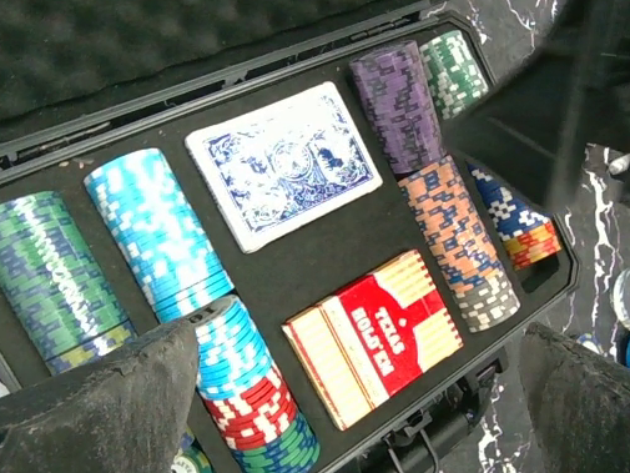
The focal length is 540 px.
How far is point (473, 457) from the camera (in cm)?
39.0
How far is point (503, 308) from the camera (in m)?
0.327
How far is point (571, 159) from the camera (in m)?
0.200
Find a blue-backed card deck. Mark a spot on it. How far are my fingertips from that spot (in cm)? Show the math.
Where the fingertips would meet: pixel (357, 332), depth ≈ 14.9 cm
Blue-backed card deck: pixel (285, 164), depth ≈ 28.8 cm
Ahead = object depth - fingertip depth = 28.8 - 14.9 = 13.9 cm
Right of the fingertips ≈ -4.1 cm
Down from the fingertips ≈ -7.3 cm
Total distance = sqrt(ahead^2 + right^2 + down^2) = sqrt(13.9^2 + (-4.1)^2 + (-7.3)^2) = 16.2 cm
